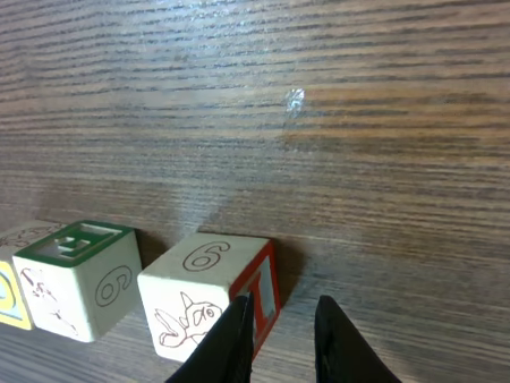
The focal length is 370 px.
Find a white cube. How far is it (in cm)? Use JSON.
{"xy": [218, 265], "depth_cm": 10.5}
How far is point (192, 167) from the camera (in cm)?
12.1
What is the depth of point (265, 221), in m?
0.118
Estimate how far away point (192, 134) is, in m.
0.117
